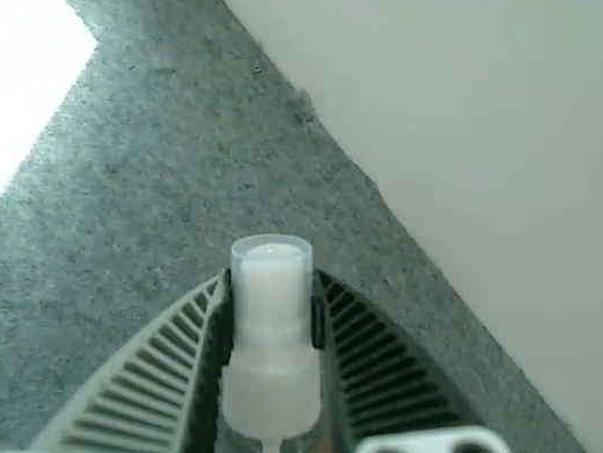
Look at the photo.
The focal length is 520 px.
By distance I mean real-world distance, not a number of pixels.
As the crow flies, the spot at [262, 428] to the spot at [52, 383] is 176mm.
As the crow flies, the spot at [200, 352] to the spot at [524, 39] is 367mm.
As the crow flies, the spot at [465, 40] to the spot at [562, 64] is 72mm.
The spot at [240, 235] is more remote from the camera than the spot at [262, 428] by 246mm.
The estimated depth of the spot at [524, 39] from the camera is 377mm.
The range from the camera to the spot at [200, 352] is 101mm.
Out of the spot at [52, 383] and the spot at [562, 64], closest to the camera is the spot at [52, 383].
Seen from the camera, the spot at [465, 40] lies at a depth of 399mm.
